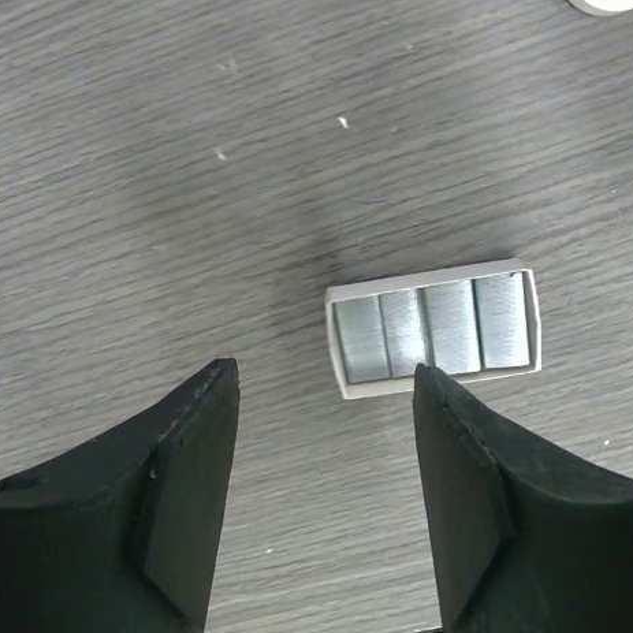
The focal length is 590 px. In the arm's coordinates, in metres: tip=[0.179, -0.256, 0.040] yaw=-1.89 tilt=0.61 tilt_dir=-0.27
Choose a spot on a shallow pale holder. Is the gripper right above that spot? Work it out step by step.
Shallow pale holder: at (356, 390)
Where the gripper would land: (323, 354)
Offset right in the image ≈ 0.010 m
Offset up in the image ≈ -0.010 m
Image right, in the arm's axes = (cos(yaw), sin(yaw)) = (cos(-1.89), sin(-1.89)) = (-0.314, -0.949)
Image up, in the arm's axes = (-sin(yaw), cos(yaw)) = (0.949, -0.314)
Move = offset right · image right + offset up · image up = 0.010 · (-0.314, -0.949) + (-0.010) · (0.949, -0.314) = (-0.013, -0.006) m
New position = tip + move = (0.179, -0.256) + (-0.013, -0.006) = (0.166, -0.262) m
Distance to move = √((-0.013)² + (-0.006)²) = 0.014 m
Lined up (within 0.02 m)? 0.014 < 0.02, so yes
